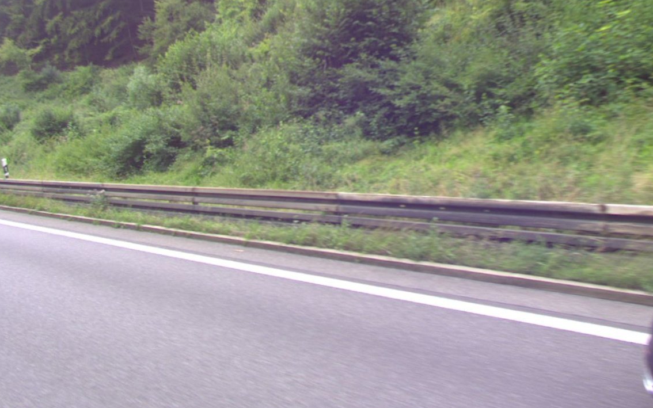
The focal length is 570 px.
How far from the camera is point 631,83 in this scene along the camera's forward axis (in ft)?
31.6

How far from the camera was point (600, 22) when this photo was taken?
36.3 feet

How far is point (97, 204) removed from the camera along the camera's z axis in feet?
46.5

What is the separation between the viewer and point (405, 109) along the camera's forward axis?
13.3m

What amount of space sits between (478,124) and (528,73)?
1.40 metres

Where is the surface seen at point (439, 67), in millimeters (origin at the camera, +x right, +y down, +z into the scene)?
(2517, -2949, 12435)

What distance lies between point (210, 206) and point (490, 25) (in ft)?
24.2

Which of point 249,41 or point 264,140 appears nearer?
point 264,140

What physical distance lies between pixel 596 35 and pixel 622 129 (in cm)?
214

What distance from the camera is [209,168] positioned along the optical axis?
17.0 meters

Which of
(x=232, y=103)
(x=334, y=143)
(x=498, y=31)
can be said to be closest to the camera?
(x=334, y=143)

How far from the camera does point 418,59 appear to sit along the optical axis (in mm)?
13005

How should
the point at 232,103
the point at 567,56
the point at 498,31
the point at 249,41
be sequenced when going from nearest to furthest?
the point at 567,56, the point at 498,31, the point at 232,103, the point at 249,41

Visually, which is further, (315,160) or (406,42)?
(406,42)

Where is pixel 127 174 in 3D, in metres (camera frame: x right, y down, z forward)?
(-7.70, -1.13, 22.63)

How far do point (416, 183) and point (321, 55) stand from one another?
24.9ft

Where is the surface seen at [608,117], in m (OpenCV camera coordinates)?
(4.43, -1.31, 8.77)

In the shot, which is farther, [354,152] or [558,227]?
[354,152]

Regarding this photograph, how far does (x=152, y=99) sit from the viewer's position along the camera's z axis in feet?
110

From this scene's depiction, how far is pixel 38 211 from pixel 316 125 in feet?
26.5

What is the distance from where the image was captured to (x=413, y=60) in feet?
43.9

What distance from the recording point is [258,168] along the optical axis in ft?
45.9

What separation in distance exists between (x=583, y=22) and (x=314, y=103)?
7.48 metres
